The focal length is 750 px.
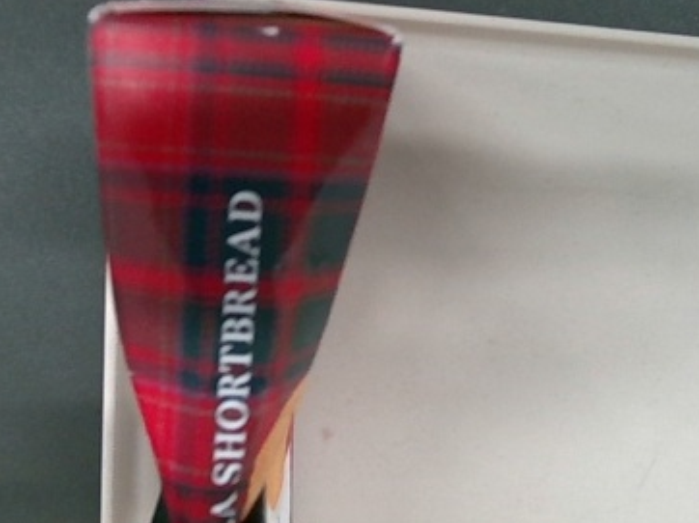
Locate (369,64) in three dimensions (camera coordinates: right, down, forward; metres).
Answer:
(0.002, -0.024, 0.093)

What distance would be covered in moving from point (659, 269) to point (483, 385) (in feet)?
0.222

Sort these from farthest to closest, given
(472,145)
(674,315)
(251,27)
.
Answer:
(674,315), (472,145), (251,27)

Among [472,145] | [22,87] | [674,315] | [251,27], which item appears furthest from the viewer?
[674,315]

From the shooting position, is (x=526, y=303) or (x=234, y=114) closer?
(x=234, y=114)

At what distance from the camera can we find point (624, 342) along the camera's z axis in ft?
0.836

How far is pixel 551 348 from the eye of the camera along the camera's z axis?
249 millimetres

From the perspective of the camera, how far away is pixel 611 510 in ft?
0.882

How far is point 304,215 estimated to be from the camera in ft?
0.312

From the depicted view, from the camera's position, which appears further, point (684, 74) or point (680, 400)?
point (680, 400)

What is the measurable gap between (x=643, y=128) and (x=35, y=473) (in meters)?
0.212

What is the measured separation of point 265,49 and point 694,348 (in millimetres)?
221

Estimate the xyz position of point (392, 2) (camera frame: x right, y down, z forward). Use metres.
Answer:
(0.012, -0.073, 0.211)

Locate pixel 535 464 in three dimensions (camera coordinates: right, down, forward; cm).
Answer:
(6.1, 6.7, 25.7)

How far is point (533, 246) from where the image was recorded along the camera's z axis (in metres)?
0.239

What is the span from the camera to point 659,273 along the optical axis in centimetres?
25.2

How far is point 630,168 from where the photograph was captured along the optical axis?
241mm

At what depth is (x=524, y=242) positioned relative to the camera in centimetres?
23.8

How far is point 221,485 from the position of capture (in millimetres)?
105

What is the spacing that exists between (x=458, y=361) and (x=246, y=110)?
16.7 centimetres

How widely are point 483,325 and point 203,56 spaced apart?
0.171 m

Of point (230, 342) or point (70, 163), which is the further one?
point (70, 163)
